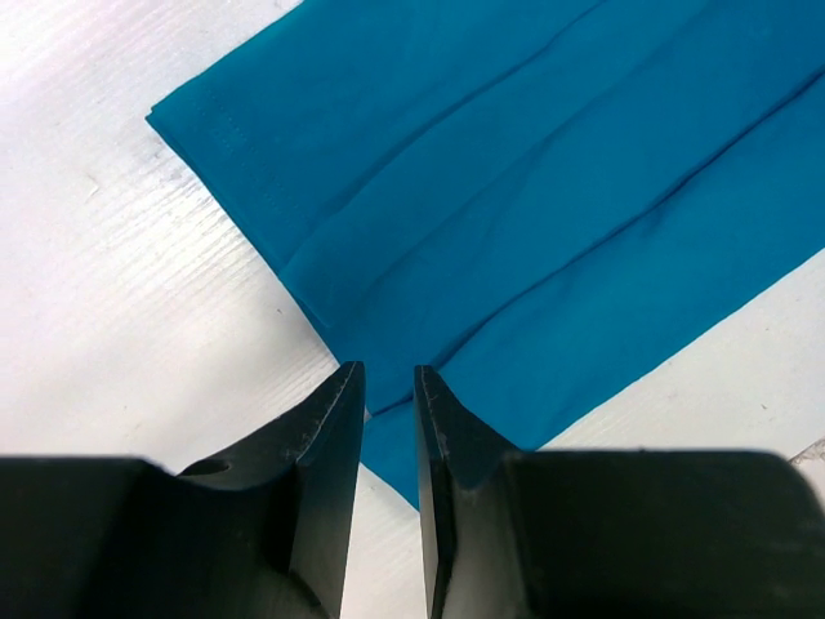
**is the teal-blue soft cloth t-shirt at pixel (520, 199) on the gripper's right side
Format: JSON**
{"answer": true}

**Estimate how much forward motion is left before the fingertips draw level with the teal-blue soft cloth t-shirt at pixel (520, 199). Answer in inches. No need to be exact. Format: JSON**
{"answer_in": 4}

